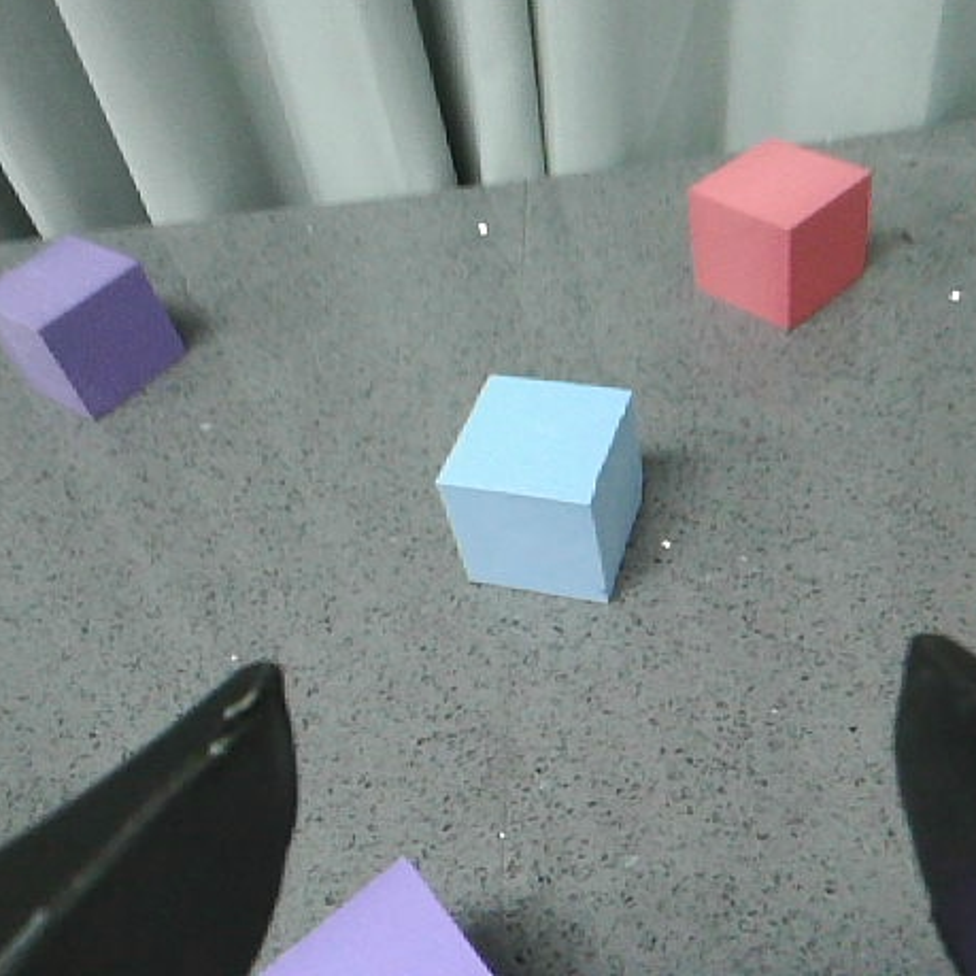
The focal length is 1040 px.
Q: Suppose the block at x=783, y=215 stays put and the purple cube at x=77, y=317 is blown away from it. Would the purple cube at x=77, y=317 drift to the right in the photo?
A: no
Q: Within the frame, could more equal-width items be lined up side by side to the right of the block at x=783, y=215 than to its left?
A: no
